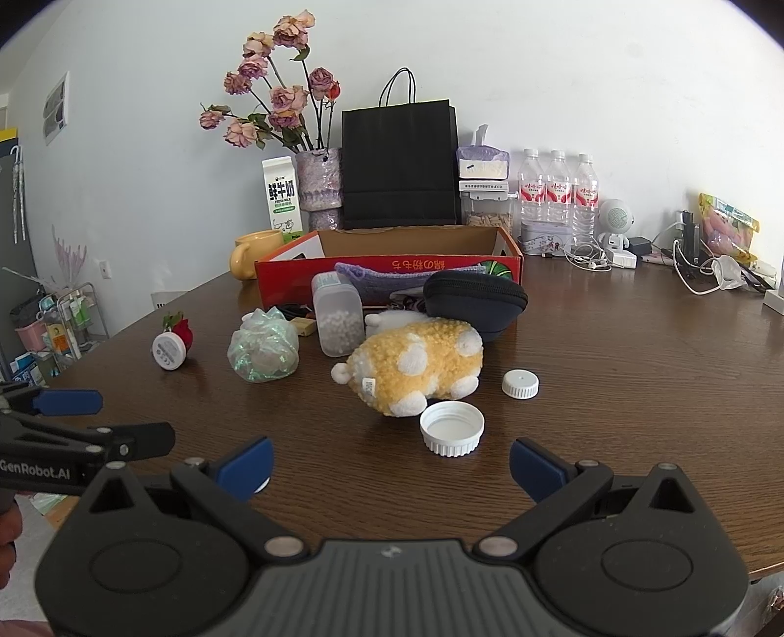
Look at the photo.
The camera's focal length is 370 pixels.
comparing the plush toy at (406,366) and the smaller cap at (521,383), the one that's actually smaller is the smaller cap.
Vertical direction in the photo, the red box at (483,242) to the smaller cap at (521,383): down.
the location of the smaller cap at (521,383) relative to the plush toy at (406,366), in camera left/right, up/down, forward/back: 9.0 centimeters to the right, 1.6 centimeters down and 4.8 centimeters forward
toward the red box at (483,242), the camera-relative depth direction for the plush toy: farther
